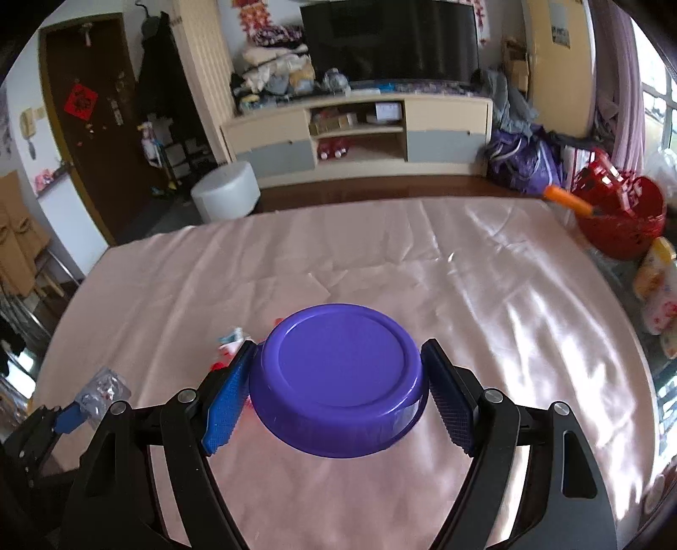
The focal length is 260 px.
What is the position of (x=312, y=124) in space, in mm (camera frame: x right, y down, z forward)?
(-137, -825, 1214)

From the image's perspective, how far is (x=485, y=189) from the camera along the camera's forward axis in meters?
1.18

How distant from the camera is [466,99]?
96.1 centimetres

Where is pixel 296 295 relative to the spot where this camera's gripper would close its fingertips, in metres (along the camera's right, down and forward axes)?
(-0.049, -0.017, 0.169)

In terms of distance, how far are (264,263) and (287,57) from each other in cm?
147.7

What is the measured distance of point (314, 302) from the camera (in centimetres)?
28.7

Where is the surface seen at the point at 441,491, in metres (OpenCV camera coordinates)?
(0.078, 0.161, 0.136)

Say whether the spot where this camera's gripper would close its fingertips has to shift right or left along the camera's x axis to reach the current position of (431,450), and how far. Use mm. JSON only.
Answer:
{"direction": "right", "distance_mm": 73}

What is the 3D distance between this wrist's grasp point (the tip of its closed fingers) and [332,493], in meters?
0.13

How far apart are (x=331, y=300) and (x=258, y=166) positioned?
1326 millimetres

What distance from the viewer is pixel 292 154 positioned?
51.18 inches

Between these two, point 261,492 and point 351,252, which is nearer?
point 261,492

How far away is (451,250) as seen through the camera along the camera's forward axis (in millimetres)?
312

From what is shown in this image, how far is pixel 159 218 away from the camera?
1.53 m

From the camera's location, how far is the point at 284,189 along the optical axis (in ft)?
4.69

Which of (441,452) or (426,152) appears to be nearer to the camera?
(441,452)

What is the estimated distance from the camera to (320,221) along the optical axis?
0.40 metres

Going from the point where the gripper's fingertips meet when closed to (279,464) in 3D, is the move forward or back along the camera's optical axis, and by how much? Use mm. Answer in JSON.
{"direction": "forward", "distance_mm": 42}

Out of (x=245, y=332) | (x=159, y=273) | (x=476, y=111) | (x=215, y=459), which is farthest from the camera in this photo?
(x=476, y=111)

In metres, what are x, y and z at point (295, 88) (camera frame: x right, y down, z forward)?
(-0.248, -1.127, 1.232)

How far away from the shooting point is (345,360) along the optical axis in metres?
0.10

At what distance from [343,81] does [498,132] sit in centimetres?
91.6

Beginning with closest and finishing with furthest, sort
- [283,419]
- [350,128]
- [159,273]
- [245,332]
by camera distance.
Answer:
[283,419] → [245,332] → [159,273] → [350,128]

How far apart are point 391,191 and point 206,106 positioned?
110.0cm

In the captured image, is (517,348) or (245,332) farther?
(245,332)

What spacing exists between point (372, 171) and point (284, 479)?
56.30 inches

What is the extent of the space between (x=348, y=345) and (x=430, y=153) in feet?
4.61
